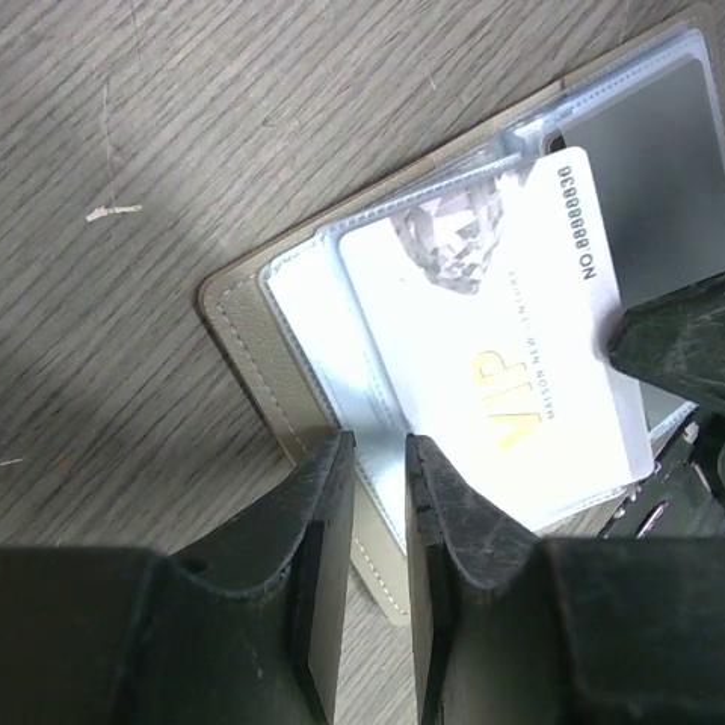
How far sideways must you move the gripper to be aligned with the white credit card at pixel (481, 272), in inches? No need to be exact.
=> 1 inch right
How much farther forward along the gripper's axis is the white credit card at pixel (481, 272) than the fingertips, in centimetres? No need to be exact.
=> 3 centimetres
